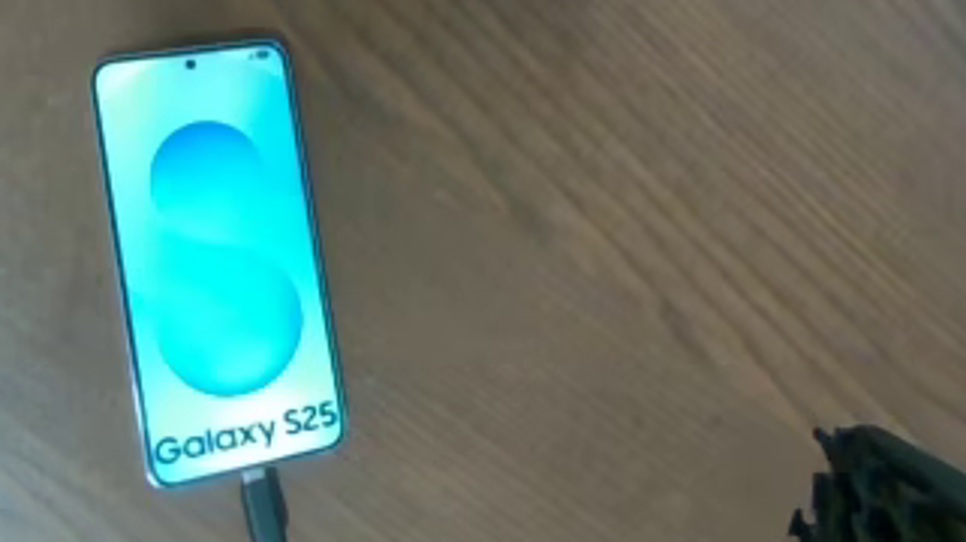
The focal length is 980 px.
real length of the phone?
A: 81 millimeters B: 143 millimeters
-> B: 143 millimeters
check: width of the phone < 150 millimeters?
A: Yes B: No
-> A: Yes
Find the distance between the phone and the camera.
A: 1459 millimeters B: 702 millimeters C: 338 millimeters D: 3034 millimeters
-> C: 338 millimeters
